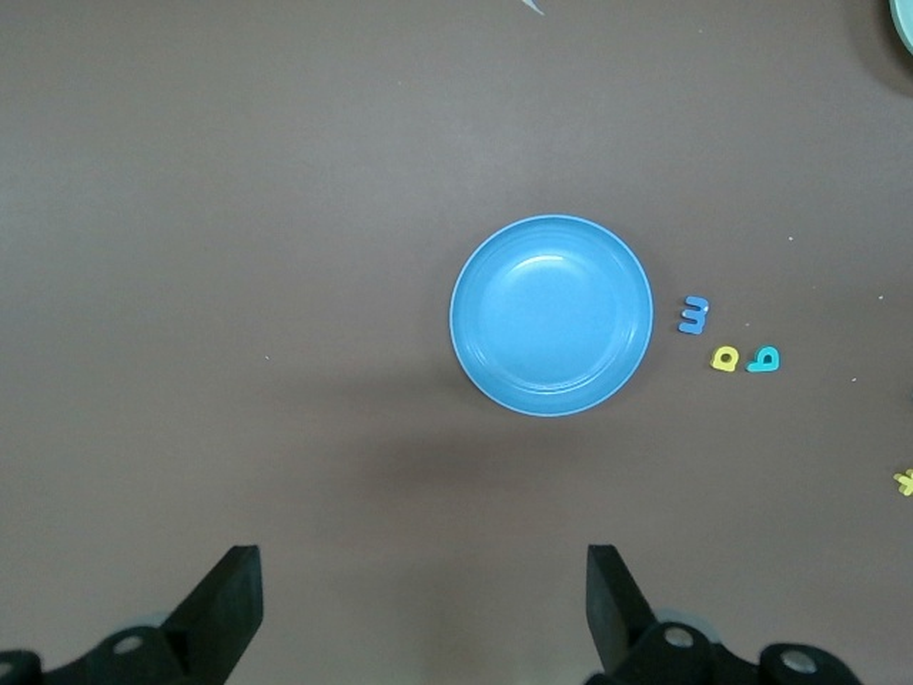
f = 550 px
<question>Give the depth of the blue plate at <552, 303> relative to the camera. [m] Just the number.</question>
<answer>0.55</answer>
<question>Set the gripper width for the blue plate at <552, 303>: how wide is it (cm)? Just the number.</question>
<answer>19</answer>
